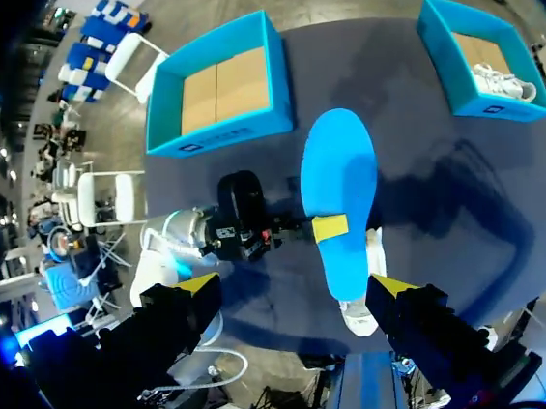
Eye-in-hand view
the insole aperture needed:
81 mm
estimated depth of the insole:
226 mm
